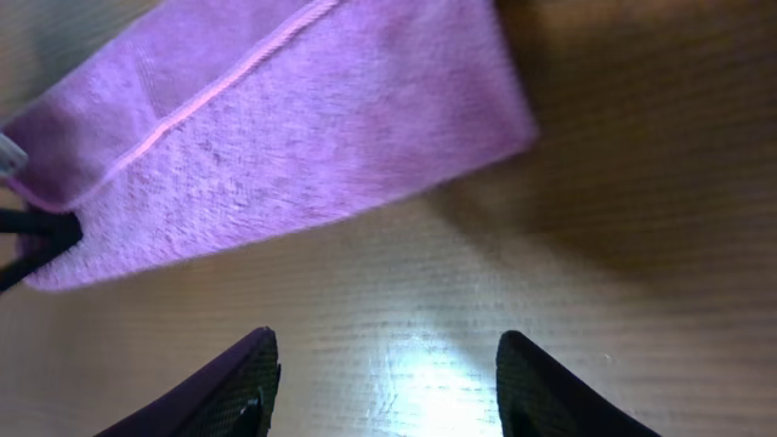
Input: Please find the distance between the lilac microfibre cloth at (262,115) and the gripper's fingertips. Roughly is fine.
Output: About 13 centimeters.
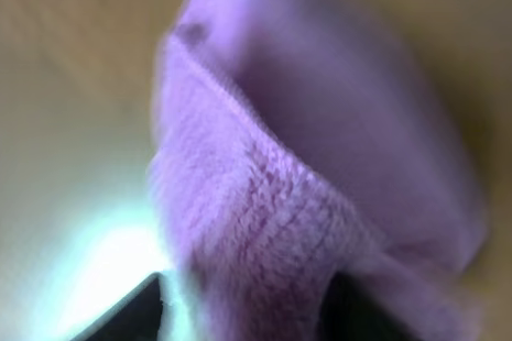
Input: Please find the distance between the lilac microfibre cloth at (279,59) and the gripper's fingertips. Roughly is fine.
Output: About 18 centimeters.
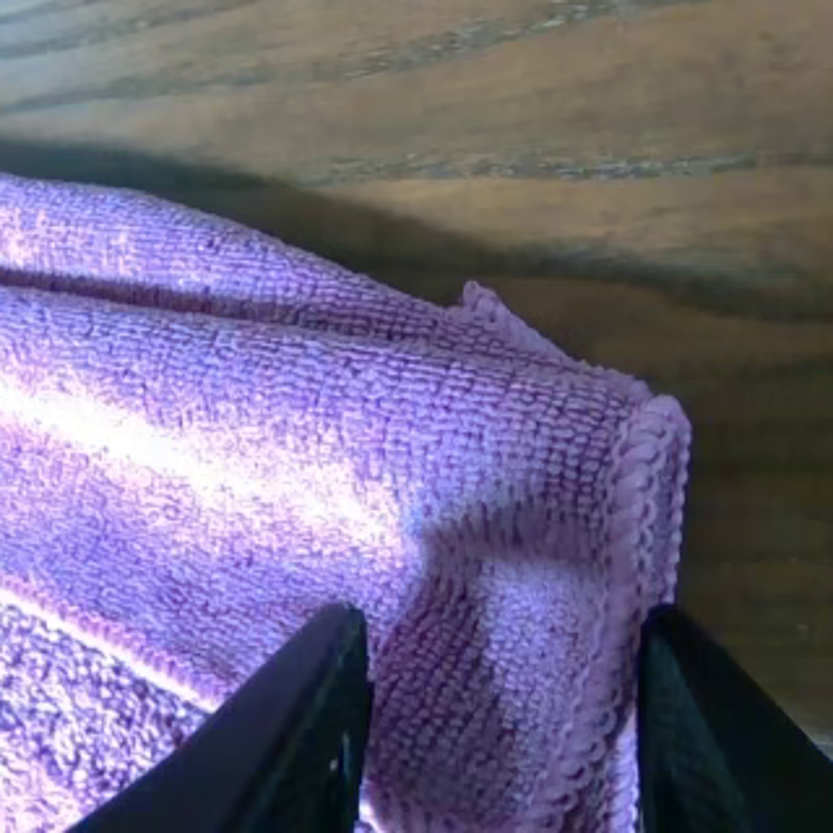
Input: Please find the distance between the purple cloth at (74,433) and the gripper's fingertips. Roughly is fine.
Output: About 8 centimeters.
